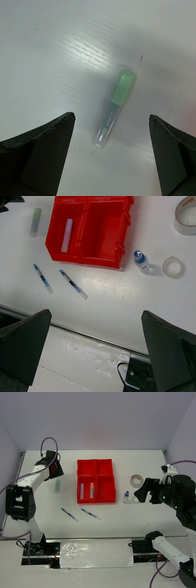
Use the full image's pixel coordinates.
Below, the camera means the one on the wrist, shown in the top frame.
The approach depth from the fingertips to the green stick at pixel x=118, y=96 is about 0.066 m.
